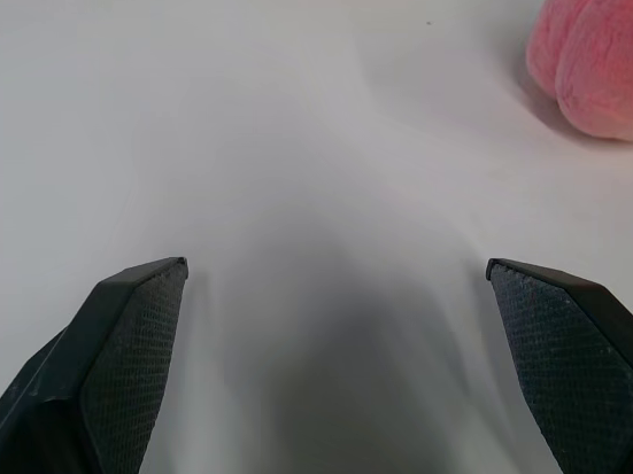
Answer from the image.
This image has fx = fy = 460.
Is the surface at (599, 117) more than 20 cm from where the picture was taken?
Nope.
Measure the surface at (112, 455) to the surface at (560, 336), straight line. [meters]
It comes to 0.072 m.
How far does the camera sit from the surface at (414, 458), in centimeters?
It's about 9.6 cm away.
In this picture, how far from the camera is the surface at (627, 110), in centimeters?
Its depth is about 13.7 cm.
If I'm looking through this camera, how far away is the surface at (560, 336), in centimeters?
Looks like 7.6 cm.
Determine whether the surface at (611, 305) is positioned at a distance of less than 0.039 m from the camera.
Nope.
